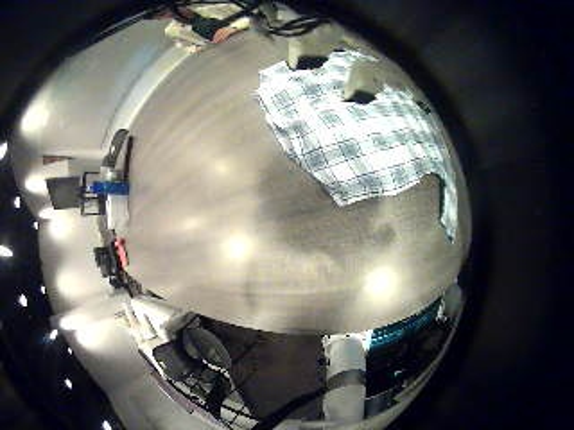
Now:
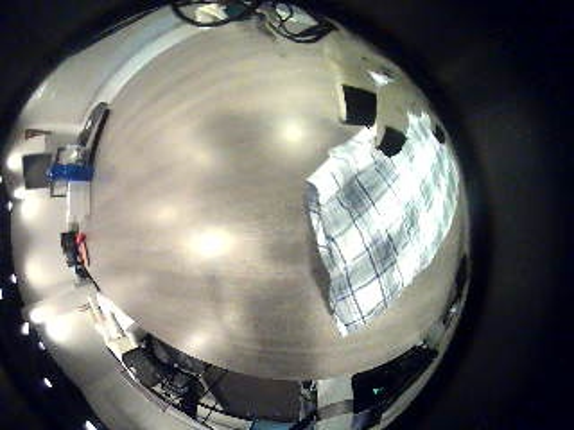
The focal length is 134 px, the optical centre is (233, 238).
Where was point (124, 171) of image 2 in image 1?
[158, 181]
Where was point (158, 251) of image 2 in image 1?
[187, 229]
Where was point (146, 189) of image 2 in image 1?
[176, 190]
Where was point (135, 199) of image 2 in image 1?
[169, 199]
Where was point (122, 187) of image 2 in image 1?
[158, 193]
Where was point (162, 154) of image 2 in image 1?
[185, 167]
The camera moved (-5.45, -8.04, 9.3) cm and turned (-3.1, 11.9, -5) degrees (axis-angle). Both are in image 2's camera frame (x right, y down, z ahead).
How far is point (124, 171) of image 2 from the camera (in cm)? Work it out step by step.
In image 1: (158, 181)
Lens distortion: too large to triangulate
Depth by eye ≈ 25.2 cm
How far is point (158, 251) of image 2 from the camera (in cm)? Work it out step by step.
In image 1: (187, 229)
Lens distortion: too large to triangulate
Depth by eye ≈ 22.7 cm
